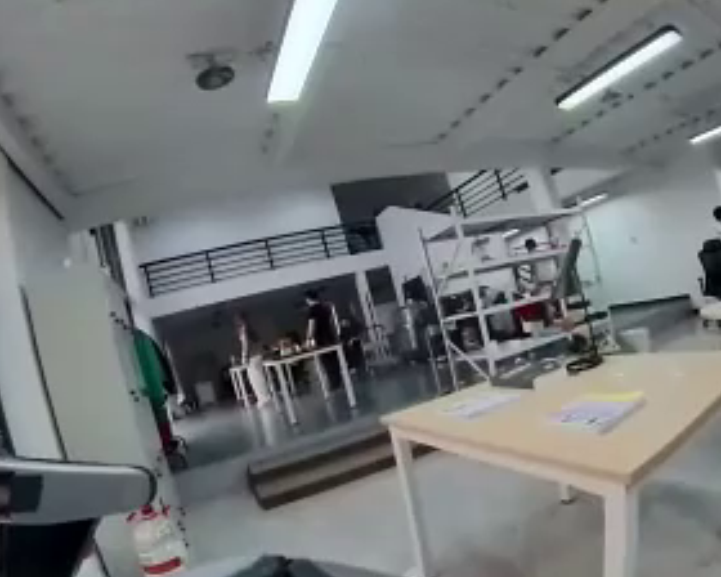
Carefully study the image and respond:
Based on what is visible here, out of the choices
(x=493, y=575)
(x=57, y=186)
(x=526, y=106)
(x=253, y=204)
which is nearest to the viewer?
(x=493, y=575)

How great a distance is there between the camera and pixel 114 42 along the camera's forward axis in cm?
167.5

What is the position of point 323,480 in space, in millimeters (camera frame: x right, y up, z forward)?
(-243, -1414, 2659)

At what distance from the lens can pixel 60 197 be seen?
259.7 centimetres

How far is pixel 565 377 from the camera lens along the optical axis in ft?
4.71

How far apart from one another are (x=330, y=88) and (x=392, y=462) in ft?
9.43

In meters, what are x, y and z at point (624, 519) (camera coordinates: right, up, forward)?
(0.534, -0.412, 0.626)

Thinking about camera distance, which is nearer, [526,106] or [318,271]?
[526,106]

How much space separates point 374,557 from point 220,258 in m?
3.81

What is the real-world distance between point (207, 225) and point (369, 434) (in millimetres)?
3150

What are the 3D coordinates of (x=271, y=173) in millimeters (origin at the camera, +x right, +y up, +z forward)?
(-791, 1079, 3577)

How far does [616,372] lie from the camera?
130.5 centimetres

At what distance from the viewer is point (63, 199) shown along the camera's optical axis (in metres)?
2.65

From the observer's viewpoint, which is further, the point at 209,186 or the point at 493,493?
the point at 209,186

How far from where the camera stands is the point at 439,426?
3.895ft

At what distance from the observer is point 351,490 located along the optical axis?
100.25 inches

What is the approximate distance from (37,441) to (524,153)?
5.51 meters

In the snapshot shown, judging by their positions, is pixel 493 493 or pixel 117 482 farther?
pixel 493 493

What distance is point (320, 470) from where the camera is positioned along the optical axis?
281.1 cm

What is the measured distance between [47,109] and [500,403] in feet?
9.20

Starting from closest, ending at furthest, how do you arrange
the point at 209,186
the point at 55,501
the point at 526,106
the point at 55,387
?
the point at 55,501 < the point at 55,387 < the point at 209,186 < the point at 526,106

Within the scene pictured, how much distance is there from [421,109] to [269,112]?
141.3 centimetres

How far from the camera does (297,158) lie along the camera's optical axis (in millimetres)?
3695
